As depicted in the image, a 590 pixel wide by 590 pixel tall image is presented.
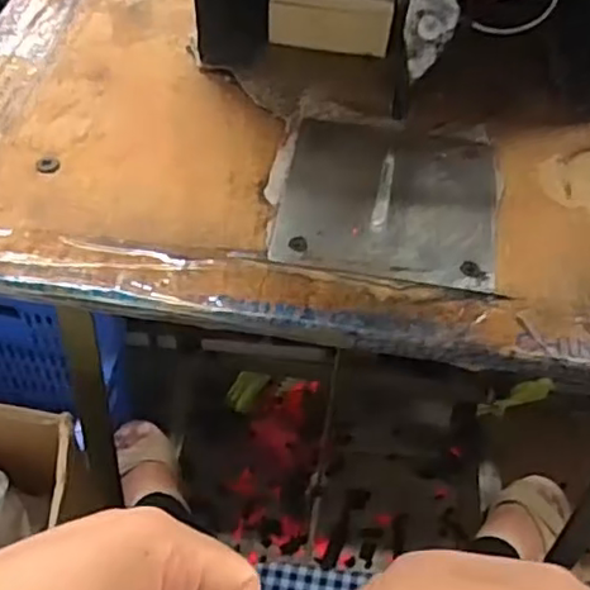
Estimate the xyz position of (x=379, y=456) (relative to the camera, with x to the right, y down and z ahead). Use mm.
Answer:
(134, 256, 1203)

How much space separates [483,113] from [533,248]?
5.52 inches

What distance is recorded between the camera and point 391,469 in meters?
1.212

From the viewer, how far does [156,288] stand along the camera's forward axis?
40.8 cm

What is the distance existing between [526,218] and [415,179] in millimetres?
70

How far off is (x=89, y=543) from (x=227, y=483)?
1001 mm

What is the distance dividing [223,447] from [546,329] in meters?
0.879

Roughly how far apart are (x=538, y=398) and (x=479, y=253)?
721 millimetres

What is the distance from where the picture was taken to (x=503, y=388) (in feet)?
3.430

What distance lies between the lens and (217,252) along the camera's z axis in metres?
0.428

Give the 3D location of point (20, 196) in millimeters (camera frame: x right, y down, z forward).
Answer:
(-161, -58, 450)

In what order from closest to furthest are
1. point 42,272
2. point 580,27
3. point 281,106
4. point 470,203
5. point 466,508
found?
point 42,272, point 470,203, point 281,106, point 580,27, point 466,508

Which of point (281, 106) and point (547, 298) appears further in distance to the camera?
point (281, 106)

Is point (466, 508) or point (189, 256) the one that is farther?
point (466, 508)

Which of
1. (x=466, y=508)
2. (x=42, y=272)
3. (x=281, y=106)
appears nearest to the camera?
(x=42, y=272)

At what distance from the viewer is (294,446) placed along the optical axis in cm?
114.3

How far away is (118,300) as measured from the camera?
1.324 feet

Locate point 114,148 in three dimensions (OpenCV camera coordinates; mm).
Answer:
(-113, -92, 480)

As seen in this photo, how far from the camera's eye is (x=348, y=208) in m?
0.454

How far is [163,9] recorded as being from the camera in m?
0.591

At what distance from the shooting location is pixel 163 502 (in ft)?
2.714

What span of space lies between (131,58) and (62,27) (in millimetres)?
69
